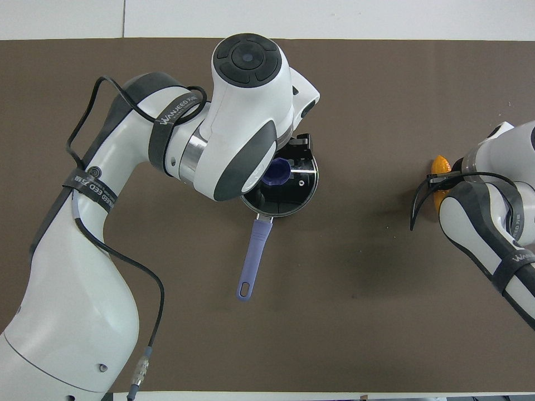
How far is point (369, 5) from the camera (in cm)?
91.5
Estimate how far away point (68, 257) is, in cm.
35.5
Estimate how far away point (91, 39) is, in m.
0.898
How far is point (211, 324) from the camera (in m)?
0.830
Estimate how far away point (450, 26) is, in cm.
90.7
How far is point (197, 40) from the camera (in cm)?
89.3
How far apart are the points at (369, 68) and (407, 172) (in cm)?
25.7
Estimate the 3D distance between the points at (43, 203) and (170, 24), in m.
0.505
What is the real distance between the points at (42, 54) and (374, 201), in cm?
84.7
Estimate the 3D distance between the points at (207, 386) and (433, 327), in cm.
50.2
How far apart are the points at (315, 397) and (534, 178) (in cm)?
60.1
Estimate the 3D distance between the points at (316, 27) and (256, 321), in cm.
69.6
